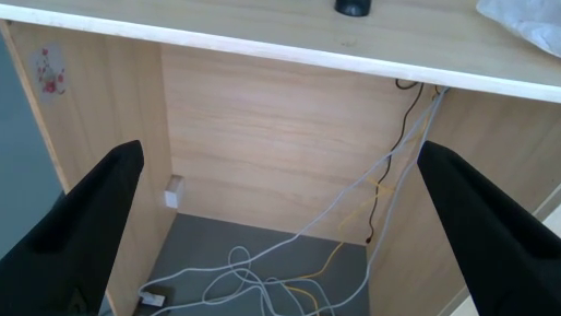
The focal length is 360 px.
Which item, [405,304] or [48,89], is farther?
[405,304]

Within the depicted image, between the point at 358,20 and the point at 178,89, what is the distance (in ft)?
2.14

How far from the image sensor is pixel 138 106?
879 mm

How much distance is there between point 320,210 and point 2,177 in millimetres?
1290

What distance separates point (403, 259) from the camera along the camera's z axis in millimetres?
1002

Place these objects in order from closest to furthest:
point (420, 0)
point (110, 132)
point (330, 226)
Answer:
1. point (420, 0)
2. point (110, 132)
3. point (330, 226)

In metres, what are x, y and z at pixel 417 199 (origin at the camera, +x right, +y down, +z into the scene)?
(0.365, 0.110, 0.977)

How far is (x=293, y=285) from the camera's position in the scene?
122.4 centimetres

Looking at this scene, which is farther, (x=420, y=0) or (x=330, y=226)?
(x=330, y=226)

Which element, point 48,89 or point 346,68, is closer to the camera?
point 346,68

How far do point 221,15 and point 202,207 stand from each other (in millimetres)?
969

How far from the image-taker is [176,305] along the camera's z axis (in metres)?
1.14

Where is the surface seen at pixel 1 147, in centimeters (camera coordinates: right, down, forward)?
(-120.3, -4.8, 149.6)

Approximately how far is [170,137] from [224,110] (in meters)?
0.21

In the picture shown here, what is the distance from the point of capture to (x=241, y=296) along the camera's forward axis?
1.18 metres

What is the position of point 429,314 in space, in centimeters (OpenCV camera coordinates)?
(33.4, 34.9, 82.0)

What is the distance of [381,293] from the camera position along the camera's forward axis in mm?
1118

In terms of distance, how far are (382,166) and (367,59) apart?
0.73 metres

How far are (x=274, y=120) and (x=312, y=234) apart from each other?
1.675 ft

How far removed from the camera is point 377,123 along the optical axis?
1.03 m

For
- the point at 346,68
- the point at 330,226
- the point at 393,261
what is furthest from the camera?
the point at 330,226

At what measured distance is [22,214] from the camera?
4.354 feet

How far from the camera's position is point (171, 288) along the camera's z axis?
117.3 cm
